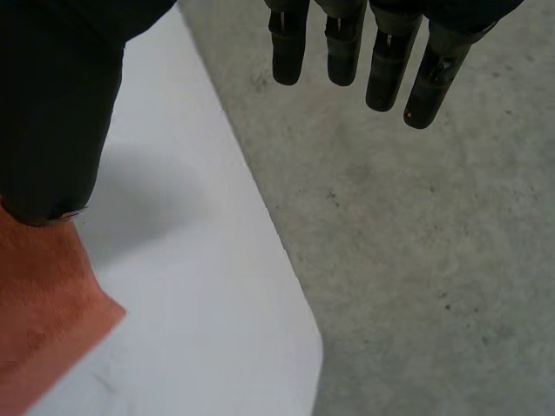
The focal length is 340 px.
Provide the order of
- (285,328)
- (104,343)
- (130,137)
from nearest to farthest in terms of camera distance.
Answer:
1. (104,343)
2. (130,137)
3. (285,328)

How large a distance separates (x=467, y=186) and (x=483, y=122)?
3.54 inches

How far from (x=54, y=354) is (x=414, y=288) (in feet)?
1.620

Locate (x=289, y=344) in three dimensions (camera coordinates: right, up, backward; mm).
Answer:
(16, -182, -459)

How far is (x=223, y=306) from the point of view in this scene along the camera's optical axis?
343 mm

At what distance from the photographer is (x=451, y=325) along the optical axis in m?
0.540

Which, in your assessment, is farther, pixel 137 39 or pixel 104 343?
pixel 137 39

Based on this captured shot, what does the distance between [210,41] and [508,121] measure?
44.2 centimetres

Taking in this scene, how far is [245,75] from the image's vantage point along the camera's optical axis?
526 millimetres

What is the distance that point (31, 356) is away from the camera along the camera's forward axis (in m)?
0.169

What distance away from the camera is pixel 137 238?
0.266m

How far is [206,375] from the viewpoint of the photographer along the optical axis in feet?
0.928

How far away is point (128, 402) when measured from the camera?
210 millimetres

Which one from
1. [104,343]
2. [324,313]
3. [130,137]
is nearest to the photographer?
[104,343]

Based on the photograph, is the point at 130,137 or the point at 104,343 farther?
the point at 130,137

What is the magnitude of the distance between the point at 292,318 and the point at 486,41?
1.494 feet

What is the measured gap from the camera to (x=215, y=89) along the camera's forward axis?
21.32 inches

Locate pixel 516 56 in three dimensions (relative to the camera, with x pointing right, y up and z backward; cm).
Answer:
(30.5, 19.5, -43.6)

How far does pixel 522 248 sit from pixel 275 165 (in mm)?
379

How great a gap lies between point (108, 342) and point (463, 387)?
1.888 ft

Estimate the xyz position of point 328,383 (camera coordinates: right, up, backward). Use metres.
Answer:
(0.092, -0.316, -0.618)

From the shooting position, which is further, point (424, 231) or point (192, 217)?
point (424, 231)

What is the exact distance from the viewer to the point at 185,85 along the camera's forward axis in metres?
0.443
